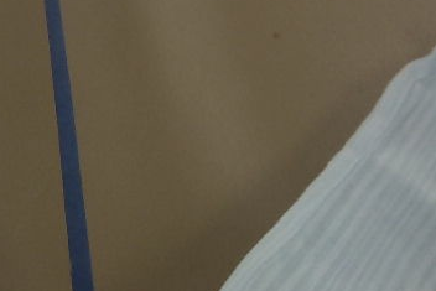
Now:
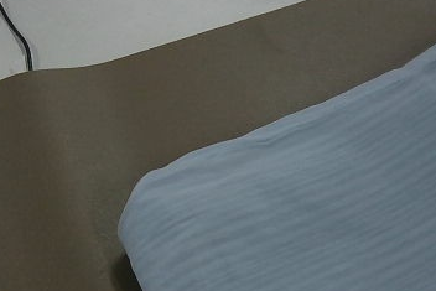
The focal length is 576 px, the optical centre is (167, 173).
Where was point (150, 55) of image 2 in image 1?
out of view
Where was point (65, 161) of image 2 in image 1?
out of view
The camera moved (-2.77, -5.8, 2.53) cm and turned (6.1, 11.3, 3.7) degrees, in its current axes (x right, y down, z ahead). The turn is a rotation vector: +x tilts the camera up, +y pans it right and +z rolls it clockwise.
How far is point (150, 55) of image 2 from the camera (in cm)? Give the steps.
Match in image 1: out of view, so can't triangulate
Estimated depth: about 35.5 cm
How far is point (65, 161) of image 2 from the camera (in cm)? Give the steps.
Match in image 1: out of view, so can't triangulate
Estimated depth: about 31.4 cm
